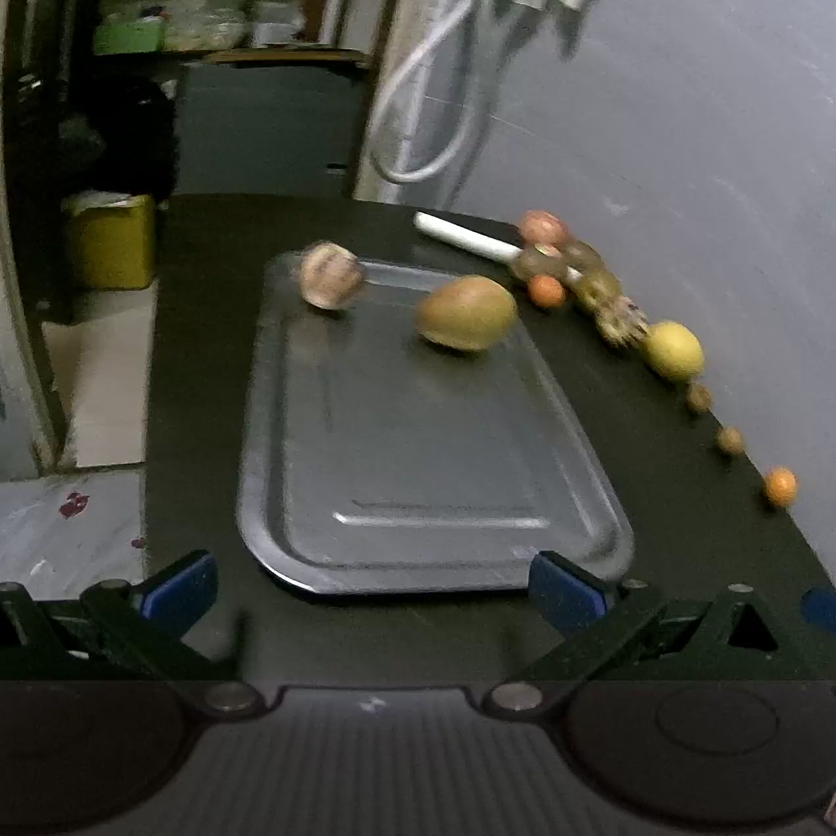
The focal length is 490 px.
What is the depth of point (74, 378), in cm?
120.9
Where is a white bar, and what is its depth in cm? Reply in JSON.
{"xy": [460, 235], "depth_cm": 48.9}
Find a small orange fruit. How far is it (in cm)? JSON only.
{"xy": [779, 486], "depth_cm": 29.9}
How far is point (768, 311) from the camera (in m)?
0.32
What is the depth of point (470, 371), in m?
0.34
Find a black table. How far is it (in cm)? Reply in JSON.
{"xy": [197, 375], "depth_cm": 27.7}
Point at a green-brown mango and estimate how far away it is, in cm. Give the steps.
Location: (466, 313)
Opposite edges: (454, 350), (479, 276)
Span in the image = √((479 − 454)² + (350 − 276)²) = 78 px
True span ≈ 5.6 cm
Depth = focal length × true span / span in the image = 490 × 5.6 / 78 = 35.2 cm
